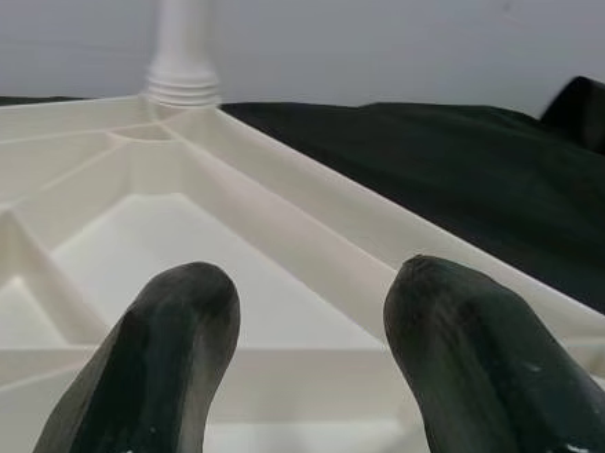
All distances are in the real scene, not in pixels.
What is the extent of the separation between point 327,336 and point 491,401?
0.16 meters

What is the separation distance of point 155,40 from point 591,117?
0.39m

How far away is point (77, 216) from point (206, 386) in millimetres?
218

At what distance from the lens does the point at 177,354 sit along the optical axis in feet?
0.22

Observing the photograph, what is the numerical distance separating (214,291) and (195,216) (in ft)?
0.70

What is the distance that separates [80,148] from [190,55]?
10.0cm

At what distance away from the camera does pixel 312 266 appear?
25.4 centimetres

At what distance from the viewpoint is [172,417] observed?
0.193 ft

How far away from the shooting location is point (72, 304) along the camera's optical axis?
20.5 centimetres

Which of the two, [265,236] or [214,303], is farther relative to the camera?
[265,236]

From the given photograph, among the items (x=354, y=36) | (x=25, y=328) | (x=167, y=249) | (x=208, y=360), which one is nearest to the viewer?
(x=208, y=360)

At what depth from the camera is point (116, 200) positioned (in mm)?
297

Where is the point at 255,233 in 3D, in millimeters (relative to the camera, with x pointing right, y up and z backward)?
(-24, -4, -279)

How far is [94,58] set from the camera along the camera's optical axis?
1.397 feet

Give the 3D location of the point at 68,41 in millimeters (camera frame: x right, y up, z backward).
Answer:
(-177, 140, -417)

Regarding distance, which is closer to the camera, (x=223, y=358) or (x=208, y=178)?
(x=223, y=358)

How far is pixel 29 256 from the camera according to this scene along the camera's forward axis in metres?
0.23

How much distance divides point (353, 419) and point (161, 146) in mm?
203

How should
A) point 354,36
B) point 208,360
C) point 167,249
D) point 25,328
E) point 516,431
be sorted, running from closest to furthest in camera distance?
point 516,431 → point 208,360 → point 25,328 → point 167,249 → point 354,36

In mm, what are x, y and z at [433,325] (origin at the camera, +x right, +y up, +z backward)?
(19, -14, -81)

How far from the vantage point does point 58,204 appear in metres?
0.27

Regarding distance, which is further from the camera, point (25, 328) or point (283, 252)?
point (283, 252)

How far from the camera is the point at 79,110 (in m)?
0.33
